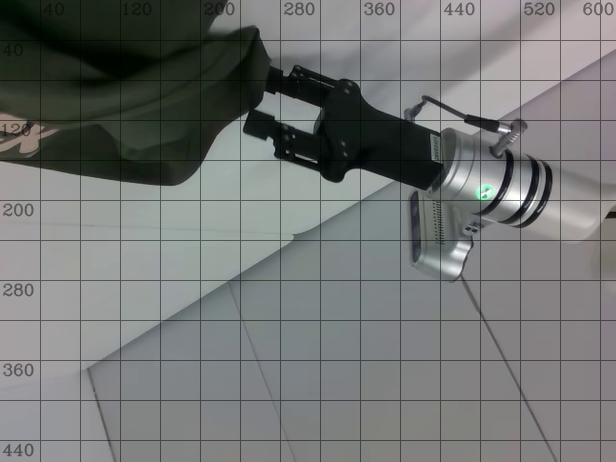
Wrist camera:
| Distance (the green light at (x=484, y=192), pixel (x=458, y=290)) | 41.6 cm |
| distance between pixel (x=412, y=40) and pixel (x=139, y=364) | 87.4 cm |
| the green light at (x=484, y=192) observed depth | 44.4 cm |
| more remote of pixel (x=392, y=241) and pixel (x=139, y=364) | pixel (x=139, y=364) |
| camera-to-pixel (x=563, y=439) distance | 76.0 cm |
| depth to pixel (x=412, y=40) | 51.7 cm |
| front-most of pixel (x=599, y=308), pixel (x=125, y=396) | pixel (x=599, y=308) |
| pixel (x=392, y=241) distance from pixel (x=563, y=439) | 34.8 cm |
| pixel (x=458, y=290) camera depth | 83.4 cm |
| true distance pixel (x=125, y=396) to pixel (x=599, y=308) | 86.2 cm |
